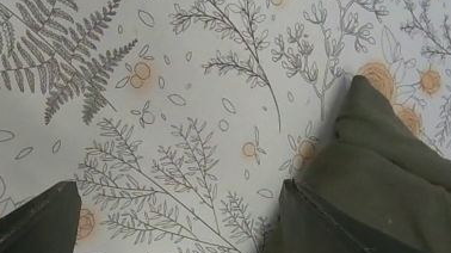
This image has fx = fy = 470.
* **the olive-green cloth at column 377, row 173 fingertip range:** 6 inches
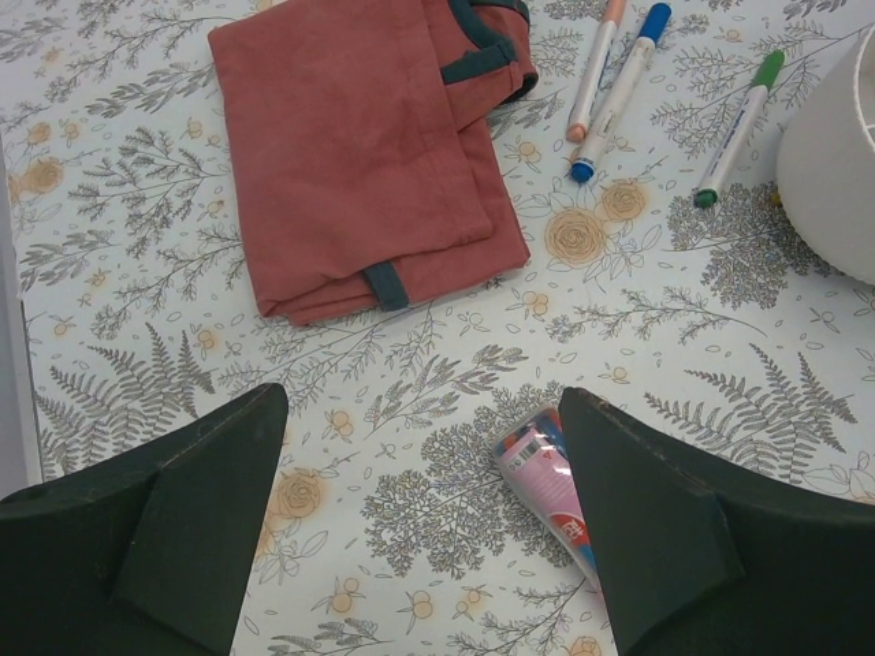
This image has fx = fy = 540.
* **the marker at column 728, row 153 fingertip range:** 12 inches
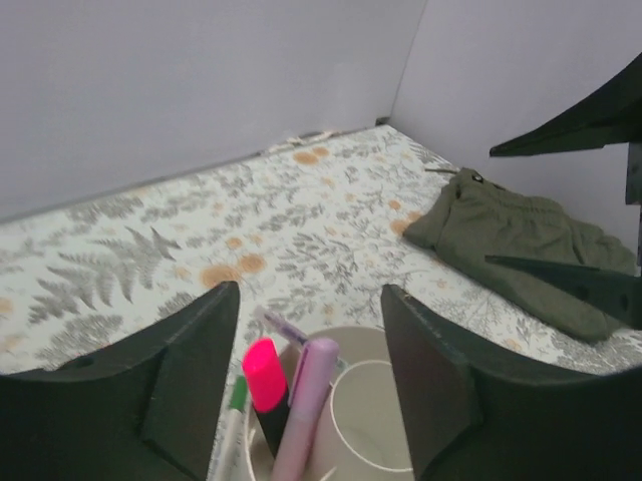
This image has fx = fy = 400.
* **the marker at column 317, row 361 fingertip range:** 4 inches
